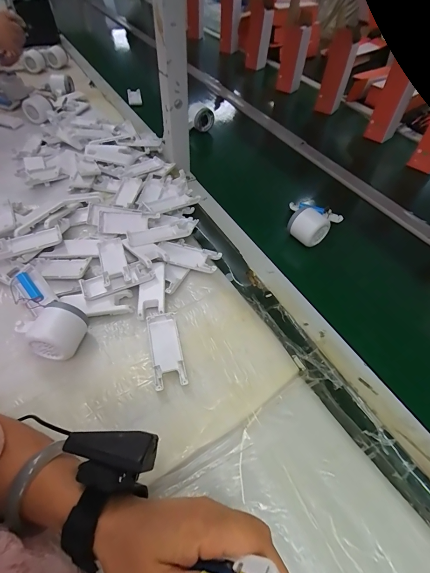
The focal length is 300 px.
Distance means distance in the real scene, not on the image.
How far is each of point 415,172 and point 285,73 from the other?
55.4 cm

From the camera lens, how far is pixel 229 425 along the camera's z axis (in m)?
0.35

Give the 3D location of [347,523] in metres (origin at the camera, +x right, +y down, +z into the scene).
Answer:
(0.129, 0.231, 0.294)

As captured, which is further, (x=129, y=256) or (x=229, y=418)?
(x=129, y=256)

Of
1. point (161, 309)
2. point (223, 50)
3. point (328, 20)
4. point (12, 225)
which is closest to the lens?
point (161, 309)

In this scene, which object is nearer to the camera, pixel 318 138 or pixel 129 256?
pixel 129 256

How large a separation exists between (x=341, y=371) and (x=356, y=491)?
0.13 meters

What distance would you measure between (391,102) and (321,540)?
3.020ft

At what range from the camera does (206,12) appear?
2.07 meters

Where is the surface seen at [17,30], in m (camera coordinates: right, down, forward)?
(-0.469, -0.608, 0.717)

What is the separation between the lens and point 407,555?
28.3 centimetres

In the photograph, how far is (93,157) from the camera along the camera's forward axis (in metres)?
0.65

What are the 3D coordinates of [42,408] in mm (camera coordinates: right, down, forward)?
(-196, 139, 345)

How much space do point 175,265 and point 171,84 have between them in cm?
33.2

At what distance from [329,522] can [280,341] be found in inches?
7.84

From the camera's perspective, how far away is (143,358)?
0.39 metres

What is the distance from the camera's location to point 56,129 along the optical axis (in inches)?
28.15

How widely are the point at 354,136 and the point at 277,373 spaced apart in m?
1.02

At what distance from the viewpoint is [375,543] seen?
0.944 ft

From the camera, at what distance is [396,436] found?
1.146 feet

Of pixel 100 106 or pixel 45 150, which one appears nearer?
pixel 45 150

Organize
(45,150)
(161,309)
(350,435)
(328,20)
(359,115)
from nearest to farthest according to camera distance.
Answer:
(350,435) → (161,309) → (45,150) → (359,115) → (328,20)

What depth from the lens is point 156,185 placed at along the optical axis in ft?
2.06
